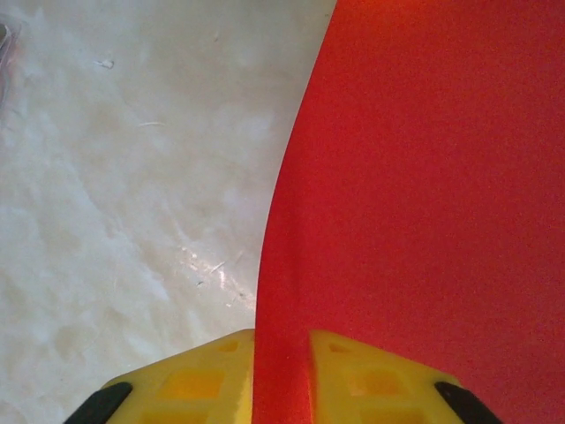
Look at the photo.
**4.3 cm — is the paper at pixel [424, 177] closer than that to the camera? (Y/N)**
N

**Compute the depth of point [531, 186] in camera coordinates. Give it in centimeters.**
~9.3 cm

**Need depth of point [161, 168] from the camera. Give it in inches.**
~5.1 in

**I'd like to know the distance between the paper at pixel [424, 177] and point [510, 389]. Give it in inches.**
~2.5 in

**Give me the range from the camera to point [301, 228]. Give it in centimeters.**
~11.3 cm

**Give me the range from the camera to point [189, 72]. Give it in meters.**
~0.126 m

